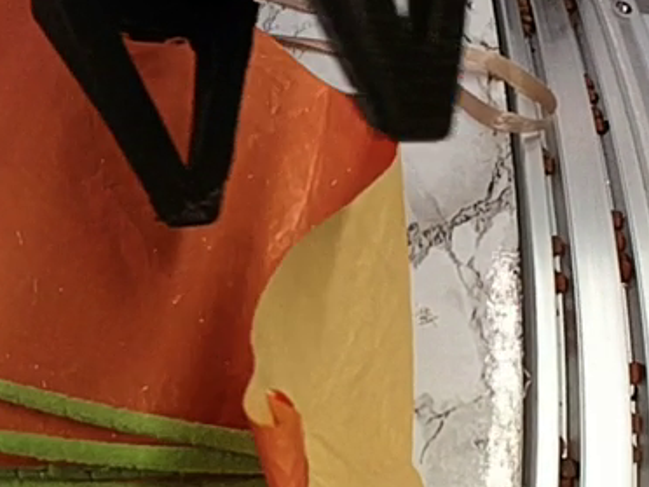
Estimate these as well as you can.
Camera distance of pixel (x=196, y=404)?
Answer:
7.3 in
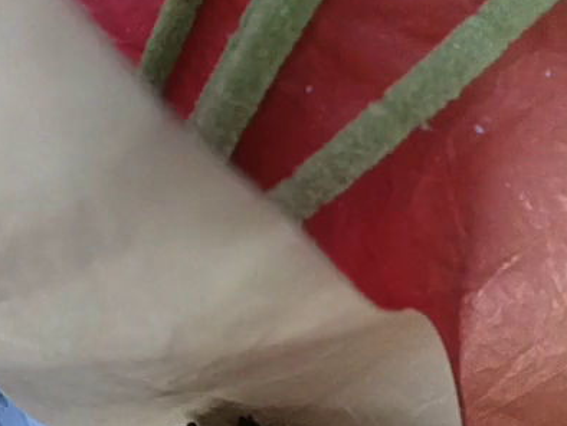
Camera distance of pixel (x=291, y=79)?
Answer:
3.5 in
